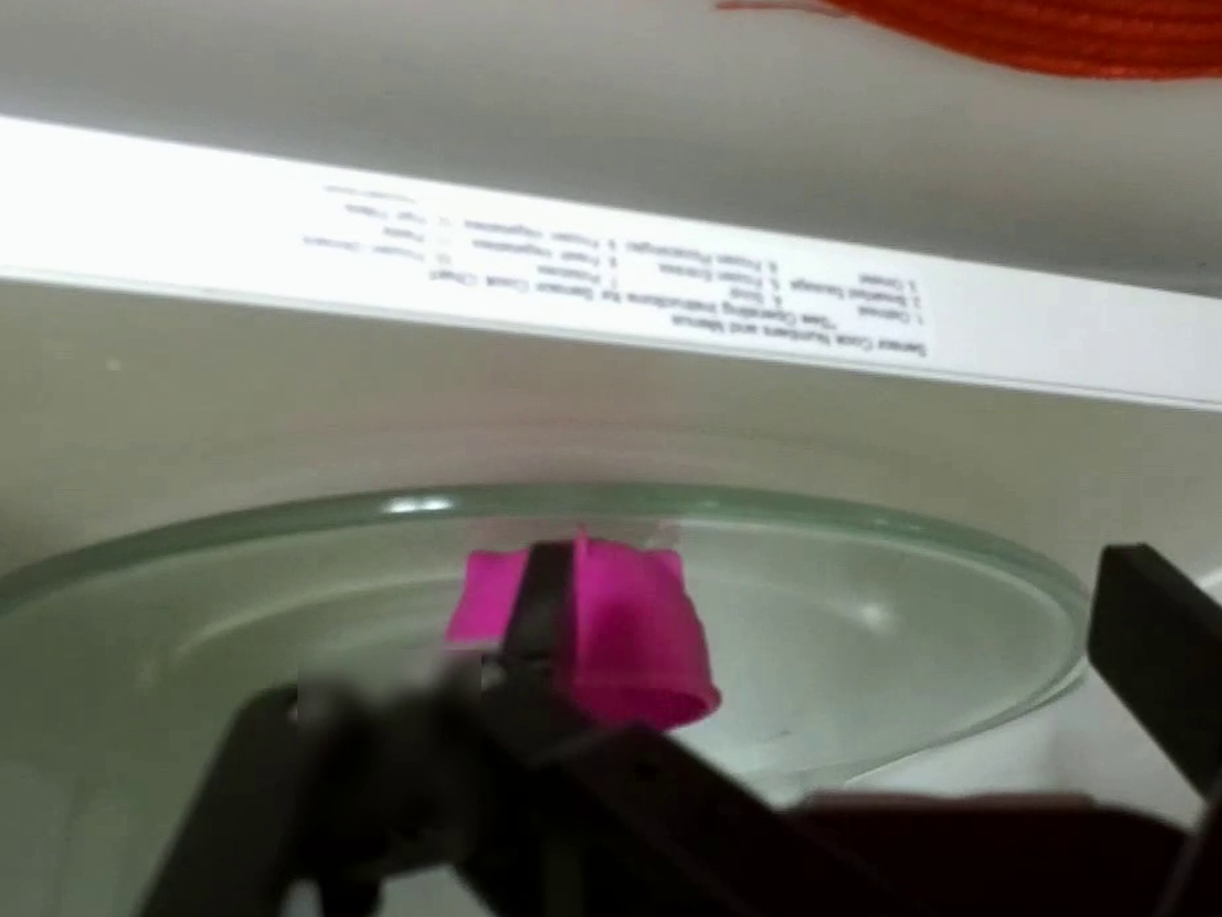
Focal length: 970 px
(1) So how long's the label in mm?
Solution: My estimate is 121 mm.
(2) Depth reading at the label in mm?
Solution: Around 177 mm.
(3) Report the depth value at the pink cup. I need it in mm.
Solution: Roughly 186 mm from the viewpoint.
